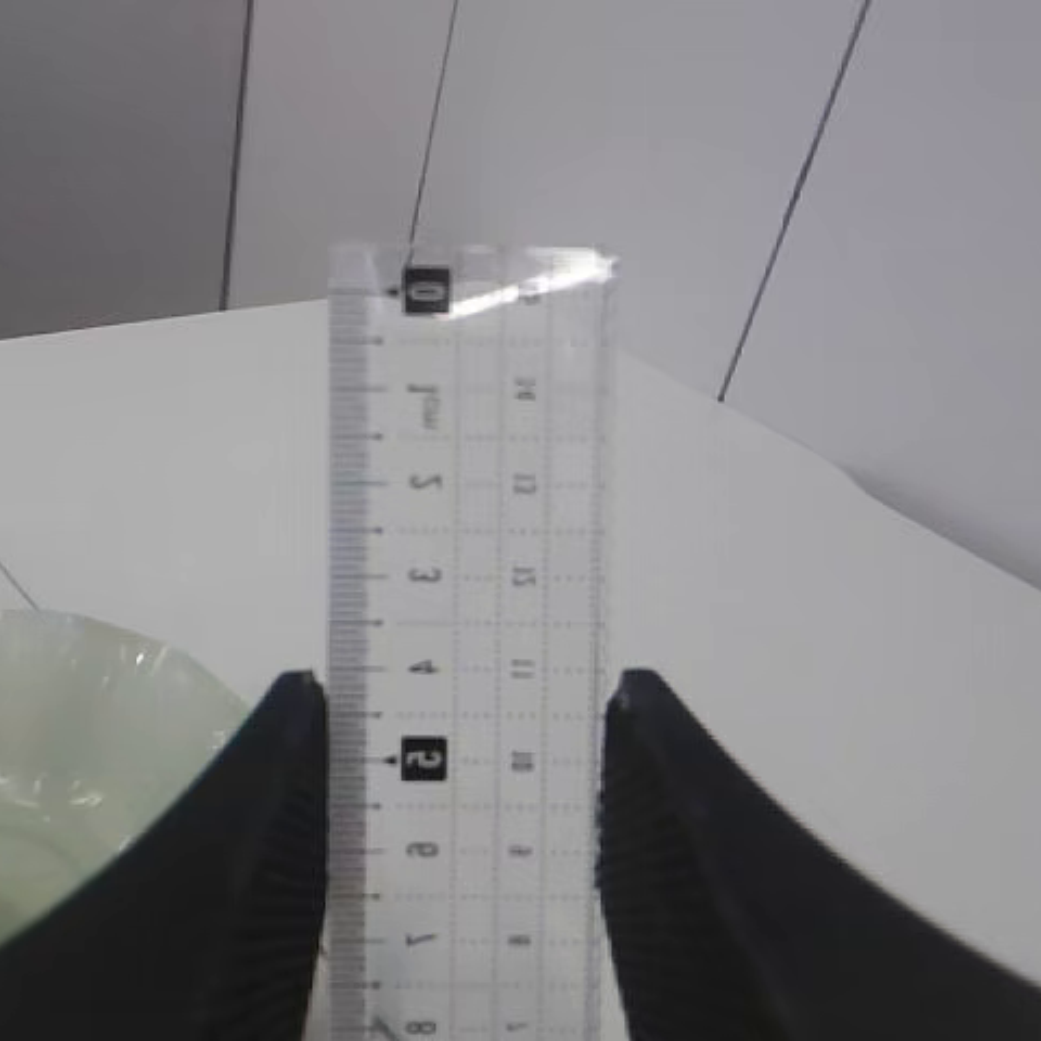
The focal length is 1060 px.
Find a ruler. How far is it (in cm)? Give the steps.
Position in the image: (469, 682)
Edges: (330, 643), (604, 644)
Size in pixels = sqrt((604 - 330)^2 + (644 - 643)^2) = 274 px
Physical size: about 3.2 cm
Depth = focal length * physical size / size in pixels = 1060 * 3.2 / 274 = 12.4 cm
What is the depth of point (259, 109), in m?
1.294
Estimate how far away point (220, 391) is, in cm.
74.8
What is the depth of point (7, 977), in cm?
6.5
